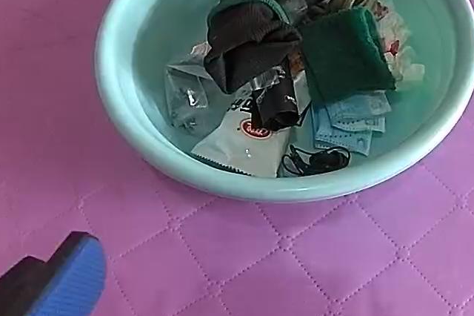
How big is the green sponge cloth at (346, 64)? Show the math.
True size ≈ 6.3 cm
Endpoints: (334, 12), (353, 94)
Size in pixels = sqrt((353 - 334)^2 + (94 - 12)^2) = 84 px
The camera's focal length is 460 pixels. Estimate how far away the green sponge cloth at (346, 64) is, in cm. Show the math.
Depth = focal length * true size / size in pixels = 460 * 6.3 / 84 = 34.5 cm
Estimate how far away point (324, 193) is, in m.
0.232
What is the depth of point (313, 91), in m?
0.346
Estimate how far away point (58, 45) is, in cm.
41.4
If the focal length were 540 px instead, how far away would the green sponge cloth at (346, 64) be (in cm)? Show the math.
Depth = focal length * true size / size in pixels = 540 * 6.3 / 84 = 40.5 cm
